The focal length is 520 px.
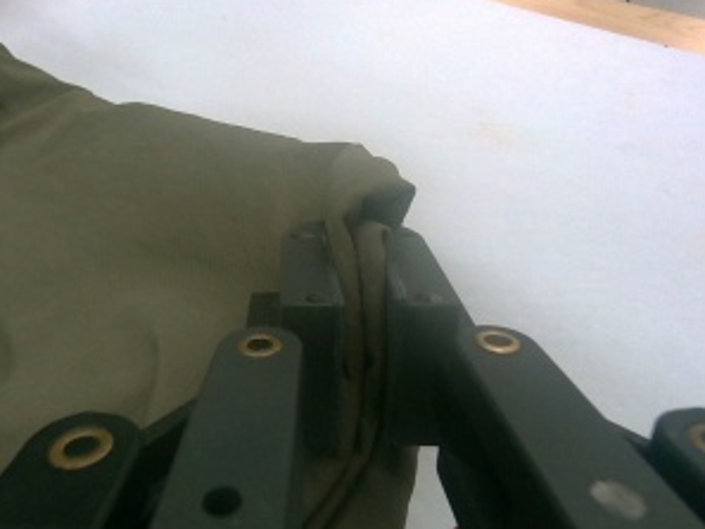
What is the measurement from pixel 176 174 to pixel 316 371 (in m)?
0.104

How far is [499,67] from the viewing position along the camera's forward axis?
29.1 cm

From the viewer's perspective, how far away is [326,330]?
8.1cm

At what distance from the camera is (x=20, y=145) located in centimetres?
19.2

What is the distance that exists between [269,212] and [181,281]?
1.49 inches

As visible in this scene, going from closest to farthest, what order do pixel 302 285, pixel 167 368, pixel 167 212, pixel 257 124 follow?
pixel 302 285 → pixel 167 368 → pixel 167 212 → pixel 257 124

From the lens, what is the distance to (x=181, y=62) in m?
0.287

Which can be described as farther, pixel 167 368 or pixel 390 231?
pixel 167 368

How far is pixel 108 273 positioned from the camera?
6.19 inches

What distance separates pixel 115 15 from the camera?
12.77 inches

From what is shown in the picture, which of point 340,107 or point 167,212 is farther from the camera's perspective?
point 340,107

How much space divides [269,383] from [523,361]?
0.034m

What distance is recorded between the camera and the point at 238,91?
0.269 metres

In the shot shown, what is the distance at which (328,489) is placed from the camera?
0.089 meters

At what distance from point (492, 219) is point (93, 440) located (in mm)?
181

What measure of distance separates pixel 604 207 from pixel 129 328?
7.37 inches

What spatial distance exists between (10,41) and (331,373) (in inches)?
13.16

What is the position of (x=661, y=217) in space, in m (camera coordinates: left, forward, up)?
(-0.123, 0.216, 0.019)

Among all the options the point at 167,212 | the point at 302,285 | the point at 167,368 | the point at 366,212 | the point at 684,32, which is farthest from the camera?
the point at 684,32

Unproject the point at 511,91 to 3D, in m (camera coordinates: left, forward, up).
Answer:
(-0.082, 0.276, 0.090)

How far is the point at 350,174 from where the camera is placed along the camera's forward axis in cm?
11.1

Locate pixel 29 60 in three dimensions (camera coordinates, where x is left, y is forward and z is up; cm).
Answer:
(18.7, 28.4, 11.9)

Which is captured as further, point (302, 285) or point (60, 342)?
point (60, 342)
